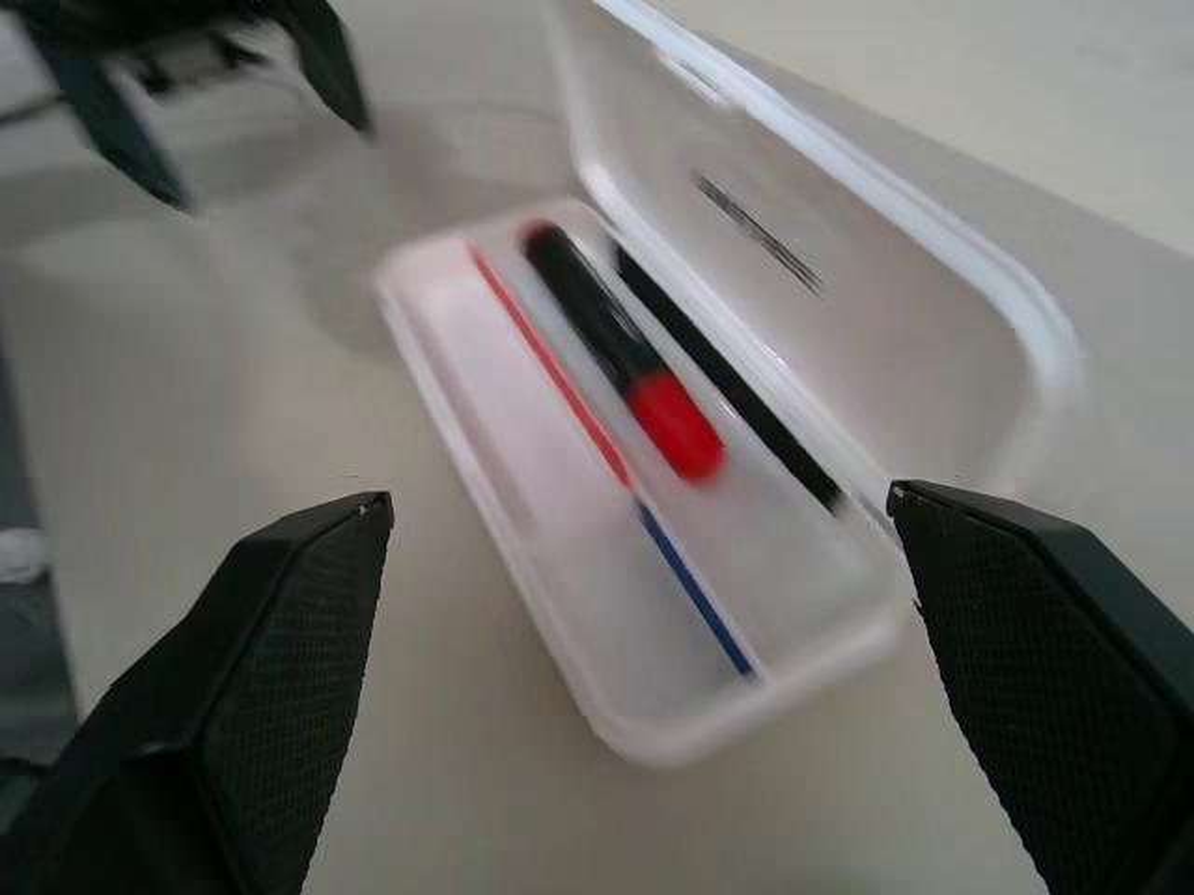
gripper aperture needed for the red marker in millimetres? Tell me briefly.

Best guess: 17 mm.

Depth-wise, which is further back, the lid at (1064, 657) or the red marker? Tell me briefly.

The red marker is the farther one.

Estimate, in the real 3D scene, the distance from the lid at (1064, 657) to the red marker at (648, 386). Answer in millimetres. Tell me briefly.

About 174 mm, straight-line.

